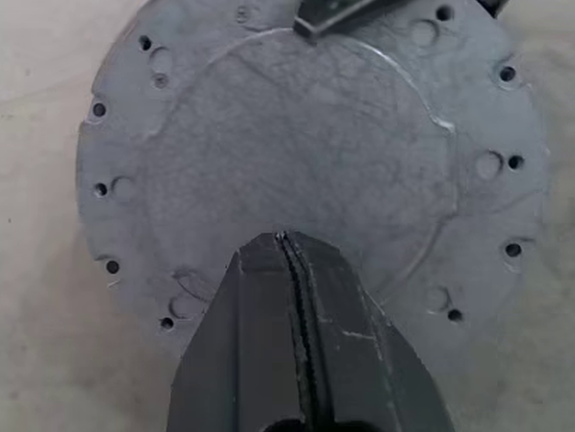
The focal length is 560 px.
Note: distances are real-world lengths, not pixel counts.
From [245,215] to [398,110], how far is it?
3.6 cm

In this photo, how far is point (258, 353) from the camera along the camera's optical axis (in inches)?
2.52

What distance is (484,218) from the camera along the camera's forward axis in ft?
0.360

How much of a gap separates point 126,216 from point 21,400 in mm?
71

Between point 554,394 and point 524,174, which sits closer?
point 524,174

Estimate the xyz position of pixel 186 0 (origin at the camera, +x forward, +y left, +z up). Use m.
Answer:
(0.110, 0.020, 0.043)

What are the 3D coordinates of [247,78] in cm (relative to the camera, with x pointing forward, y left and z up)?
(11.0, 0.8, 2.7)

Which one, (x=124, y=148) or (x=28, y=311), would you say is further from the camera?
(x=28, y=311)

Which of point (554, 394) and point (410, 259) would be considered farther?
point (554, 394)

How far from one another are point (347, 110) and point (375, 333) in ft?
0.176

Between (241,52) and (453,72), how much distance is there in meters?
0.040

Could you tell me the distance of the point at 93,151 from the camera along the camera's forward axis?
0.110 metres

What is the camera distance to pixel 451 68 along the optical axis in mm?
108

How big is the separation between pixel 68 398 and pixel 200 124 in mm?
85

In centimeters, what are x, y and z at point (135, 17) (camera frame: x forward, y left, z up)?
(11.0, 3.1, 4.1)

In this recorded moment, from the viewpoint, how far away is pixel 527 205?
0.364ft

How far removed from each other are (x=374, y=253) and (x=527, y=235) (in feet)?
0.096

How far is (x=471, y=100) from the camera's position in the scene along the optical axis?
4.28 inches

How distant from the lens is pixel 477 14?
108mm

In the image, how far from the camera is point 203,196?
0.362 feet

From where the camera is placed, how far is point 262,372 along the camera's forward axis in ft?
0.203
